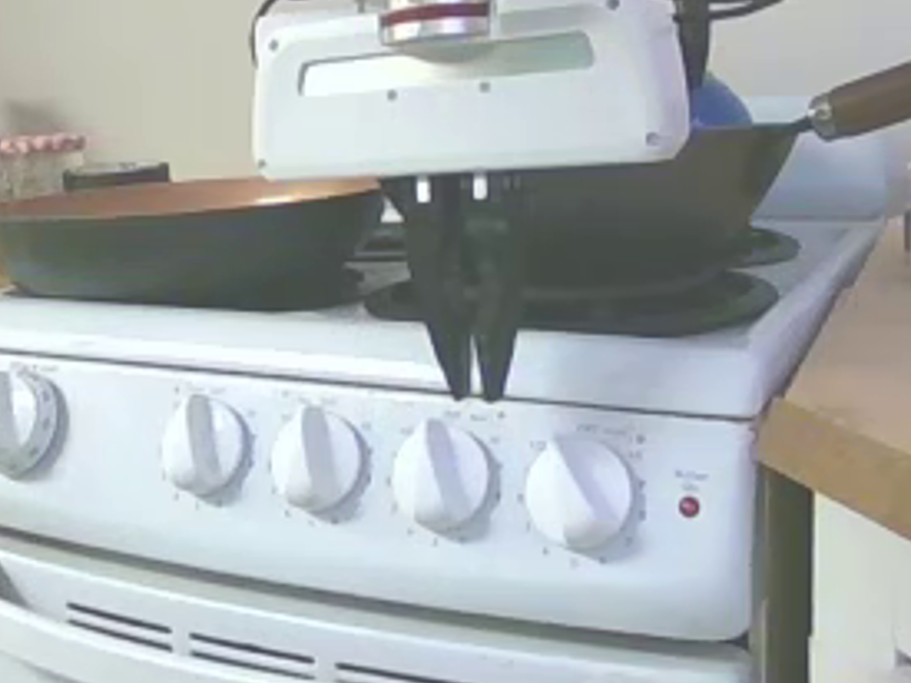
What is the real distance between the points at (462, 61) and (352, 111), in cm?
5.7
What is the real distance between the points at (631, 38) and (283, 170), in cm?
17.7
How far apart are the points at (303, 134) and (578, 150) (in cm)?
13.3
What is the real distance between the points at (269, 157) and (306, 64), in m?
0.05
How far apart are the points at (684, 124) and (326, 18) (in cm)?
16.6
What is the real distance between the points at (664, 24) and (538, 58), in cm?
5.2
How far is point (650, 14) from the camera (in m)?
0.51
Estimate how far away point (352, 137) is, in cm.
58.5
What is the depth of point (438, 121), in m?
0.56
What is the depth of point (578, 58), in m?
0.53
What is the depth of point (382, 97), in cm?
57.6
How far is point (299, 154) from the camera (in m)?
0.60
